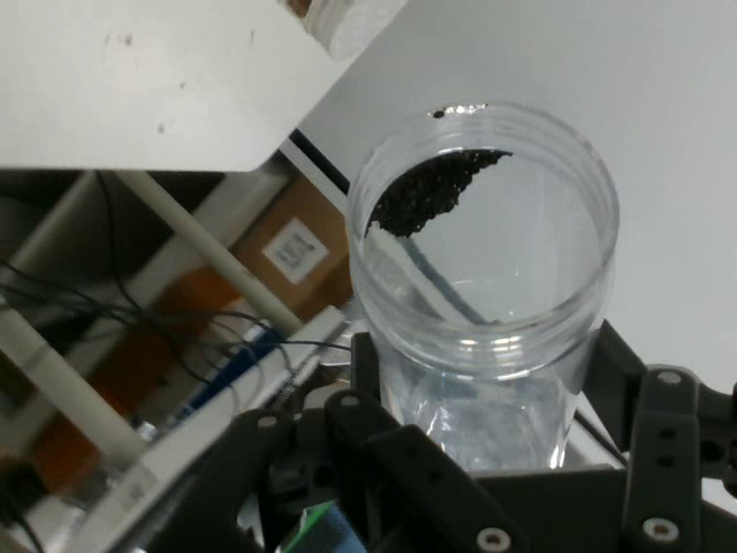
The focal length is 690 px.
Which is at a greater distance from the camera, the spot at pixel (562, 20) or the spot at pixel (194, 516)? The spot at pixel (562, 20).
Which is at a greater distance from the camera, the spot at pixel (80, 280) or the spot at pixel (630, 95)? The spot at pixel (80, 280).
What distance separates the spot at pixel (701, 328) from the spot at pixel (194, 516) (mm)? 1079 mm.
